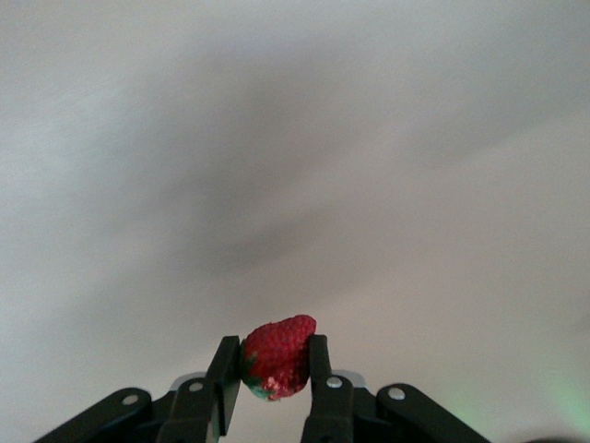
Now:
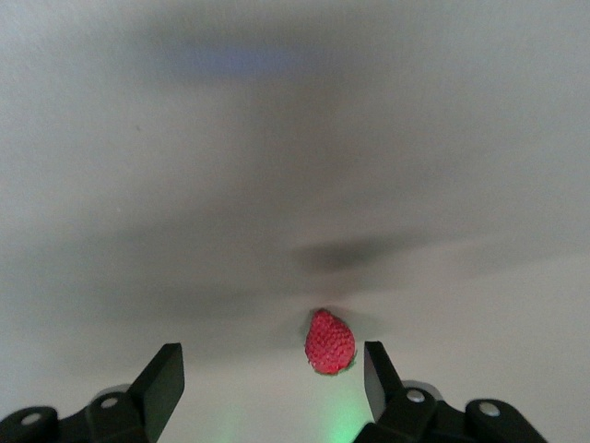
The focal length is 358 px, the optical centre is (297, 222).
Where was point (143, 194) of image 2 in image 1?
[533, 241]
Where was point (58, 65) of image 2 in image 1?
[516, 184]
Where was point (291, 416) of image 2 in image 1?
[577, 383]
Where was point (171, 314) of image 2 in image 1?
[516, 315]
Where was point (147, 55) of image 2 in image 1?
[568, 170]
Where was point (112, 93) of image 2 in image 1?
[539, 192]
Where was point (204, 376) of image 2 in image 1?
[520, 359]
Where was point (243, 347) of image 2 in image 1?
[559, 330]
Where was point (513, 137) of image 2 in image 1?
out of view
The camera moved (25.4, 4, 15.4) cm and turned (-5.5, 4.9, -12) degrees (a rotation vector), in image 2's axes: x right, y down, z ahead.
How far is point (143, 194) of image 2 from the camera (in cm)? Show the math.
Same point in image 1: (533, 241)
Lens distortion: small
With the camera's turn undone = (533, 241) rotated by (5.5, -4.9, 12) degrees = (485, 250)
Disparity in x = 485 − 143 = 342 px
Pixels from centre = 485 − 297 = 188 px
Depth = (focal length × move right − pixels from centre × move ahead) / disparity = (358 × 25.4 − 188 × 15.4) / 342 = (9093.2 − 2895.2) / 342 = 6198 / 342 = 18.1 cm
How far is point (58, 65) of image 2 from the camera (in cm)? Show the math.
Same point in image 1: (516, 184)
Lens distortion: small
With the camera's turn undone = (516, 184) rotated by (5.5, -4.9, 12) degrees = (484, 193)
Disparity in x = 484 − 58 = 426 px
Pixels from centre = 484 − 297 = 187 px
Depth = (focal length × move right − pixels from centre × move ahead) / disparity = (358 × 25.4 − 187 × 15.4) / 426 = (9093.2 − 2879.8) / 426 = 6213.4 / 426 = 14.6 cm
